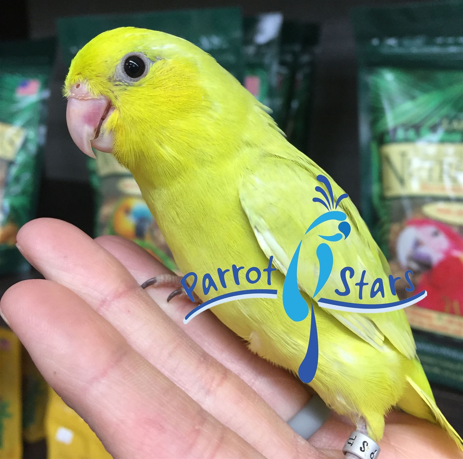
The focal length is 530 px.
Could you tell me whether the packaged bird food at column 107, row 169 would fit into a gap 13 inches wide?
Yes.
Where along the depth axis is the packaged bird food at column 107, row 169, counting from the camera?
~20 inches.
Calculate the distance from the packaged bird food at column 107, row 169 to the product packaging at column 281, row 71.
~7 inches.
